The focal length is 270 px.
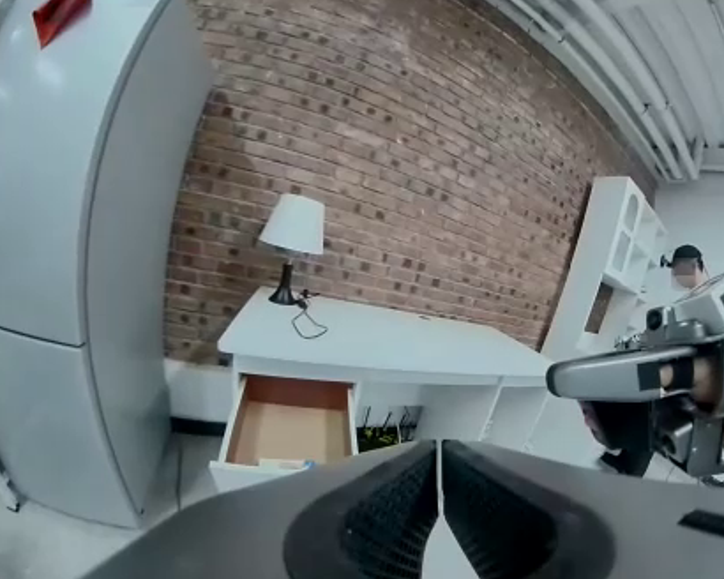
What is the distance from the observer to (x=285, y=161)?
1063 millimetres

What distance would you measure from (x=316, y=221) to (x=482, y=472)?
35.72 inches

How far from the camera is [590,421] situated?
15.1 centimetres

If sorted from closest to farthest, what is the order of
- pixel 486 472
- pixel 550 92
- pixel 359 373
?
pixel 486 472, pixel 359 373, pixel 550 92

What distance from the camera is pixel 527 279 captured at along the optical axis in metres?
1.447

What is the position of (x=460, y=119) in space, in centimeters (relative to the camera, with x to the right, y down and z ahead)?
(43.9, -86.0, 115.4)

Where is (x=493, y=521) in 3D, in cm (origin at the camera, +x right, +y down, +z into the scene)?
(3.7, 7.3, 5.9)

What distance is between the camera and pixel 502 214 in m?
1.314

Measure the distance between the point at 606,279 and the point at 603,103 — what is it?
4.566 ft

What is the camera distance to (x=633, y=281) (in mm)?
1321

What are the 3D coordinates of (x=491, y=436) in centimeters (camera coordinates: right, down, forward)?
(62.0, 74.8, 111.0)

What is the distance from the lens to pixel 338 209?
1147 millimetres

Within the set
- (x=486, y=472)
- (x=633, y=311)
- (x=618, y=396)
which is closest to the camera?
(x=486, y=472)

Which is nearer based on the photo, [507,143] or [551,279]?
[507,143]

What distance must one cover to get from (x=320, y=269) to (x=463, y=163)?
860 mm

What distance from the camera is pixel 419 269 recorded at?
128.2 cm

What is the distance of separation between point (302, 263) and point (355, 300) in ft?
0.938

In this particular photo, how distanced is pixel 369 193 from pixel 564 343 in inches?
58.34

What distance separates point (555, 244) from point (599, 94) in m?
1.251

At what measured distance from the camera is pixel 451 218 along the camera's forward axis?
4.127ft

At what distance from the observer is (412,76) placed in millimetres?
1068

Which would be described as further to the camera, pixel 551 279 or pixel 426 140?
pixel 551 279

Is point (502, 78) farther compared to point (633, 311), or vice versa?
point (633, 311)
